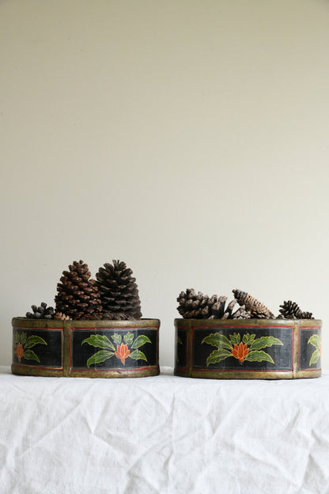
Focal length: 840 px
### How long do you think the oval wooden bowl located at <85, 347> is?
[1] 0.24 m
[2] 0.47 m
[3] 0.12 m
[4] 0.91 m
[1]

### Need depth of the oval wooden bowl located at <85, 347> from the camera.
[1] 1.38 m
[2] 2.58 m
[1]

